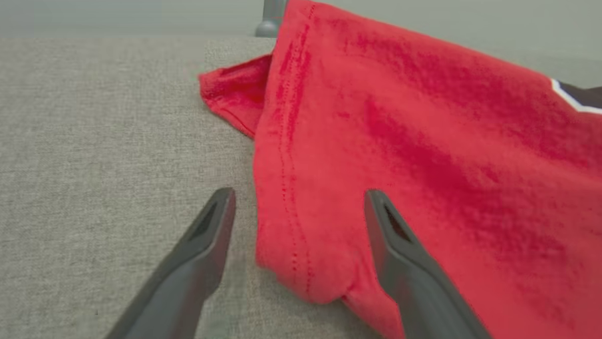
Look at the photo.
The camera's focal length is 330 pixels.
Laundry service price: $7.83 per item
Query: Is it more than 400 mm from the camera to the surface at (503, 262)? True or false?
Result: false
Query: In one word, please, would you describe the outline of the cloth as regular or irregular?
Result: Irregular
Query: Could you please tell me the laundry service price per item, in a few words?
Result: $7.83 per item
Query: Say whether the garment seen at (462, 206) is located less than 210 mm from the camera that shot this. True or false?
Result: true
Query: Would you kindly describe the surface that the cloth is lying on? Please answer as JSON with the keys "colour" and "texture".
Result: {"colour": "grey", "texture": "woven, fabric-like"}
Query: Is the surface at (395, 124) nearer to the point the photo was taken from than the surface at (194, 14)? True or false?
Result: true
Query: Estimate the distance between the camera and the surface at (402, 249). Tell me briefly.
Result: The surface at (402, 249) sits about 80 mm away.
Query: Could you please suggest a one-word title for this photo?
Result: Fabric
